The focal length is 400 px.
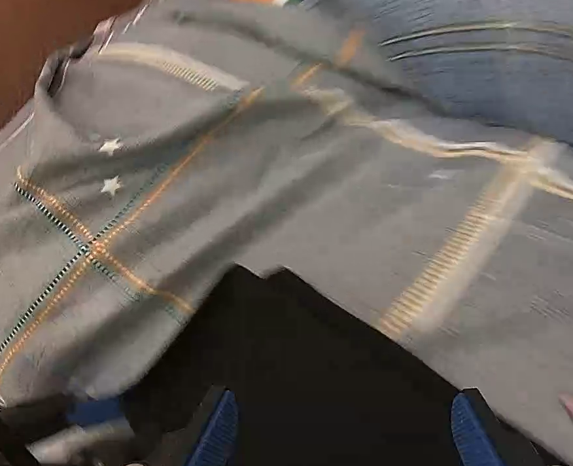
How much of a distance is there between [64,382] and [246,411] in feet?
0.532

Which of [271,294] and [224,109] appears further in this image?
[224,109]

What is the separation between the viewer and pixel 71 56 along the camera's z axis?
34.3 cm

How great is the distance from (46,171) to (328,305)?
23.3 cm

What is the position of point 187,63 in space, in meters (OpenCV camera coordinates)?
(-0.081, -0.135, 0.295)

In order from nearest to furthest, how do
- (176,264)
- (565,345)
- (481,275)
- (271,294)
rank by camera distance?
(565,345), (481,275), (271,294), (176,264)

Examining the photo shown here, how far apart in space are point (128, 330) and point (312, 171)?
0.558 feet

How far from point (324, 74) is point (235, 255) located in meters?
0.153

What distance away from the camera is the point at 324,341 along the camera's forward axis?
0.617ft

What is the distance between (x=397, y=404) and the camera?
0.502ft

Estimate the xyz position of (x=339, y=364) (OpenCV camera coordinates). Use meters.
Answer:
(0.024, 0.060, 0.177)

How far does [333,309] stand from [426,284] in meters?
0.051

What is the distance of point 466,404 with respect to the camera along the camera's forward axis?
9.0 centimetres

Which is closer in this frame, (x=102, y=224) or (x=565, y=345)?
(x=565, y=345)

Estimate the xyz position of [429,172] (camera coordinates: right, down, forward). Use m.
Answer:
(0.092, -0.041, 0.250)

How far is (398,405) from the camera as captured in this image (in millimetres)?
152

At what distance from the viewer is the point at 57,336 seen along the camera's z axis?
0.251 m

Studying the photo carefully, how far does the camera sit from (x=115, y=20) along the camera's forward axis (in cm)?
38.2

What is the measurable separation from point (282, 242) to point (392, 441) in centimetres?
15.4

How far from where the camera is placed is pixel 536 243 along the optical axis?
18.3cm

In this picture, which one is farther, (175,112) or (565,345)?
(175,112)

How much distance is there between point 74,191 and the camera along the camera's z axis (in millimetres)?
269

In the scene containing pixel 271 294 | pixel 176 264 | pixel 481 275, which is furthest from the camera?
pixel 176 264
